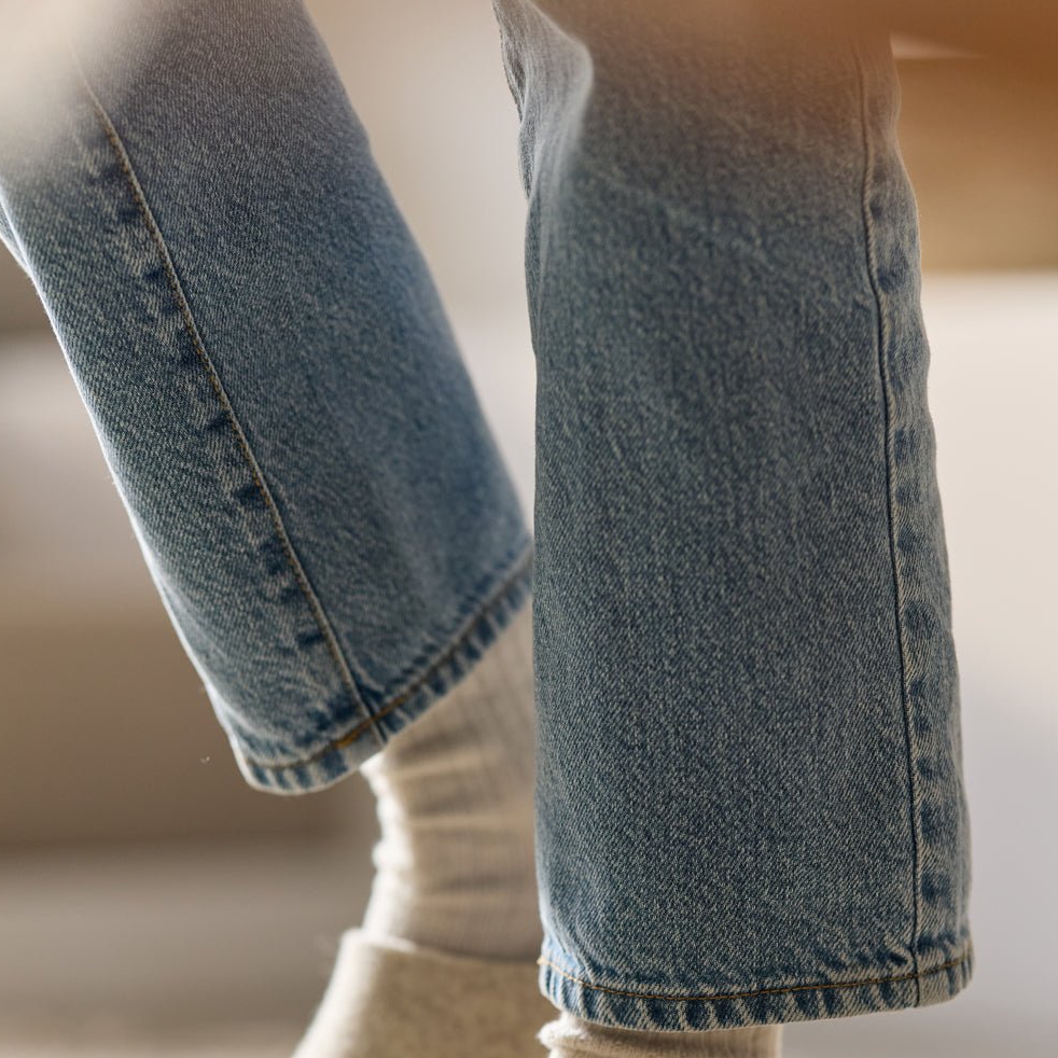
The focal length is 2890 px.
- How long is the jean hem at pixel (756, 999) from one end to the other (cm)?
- 14.3cm
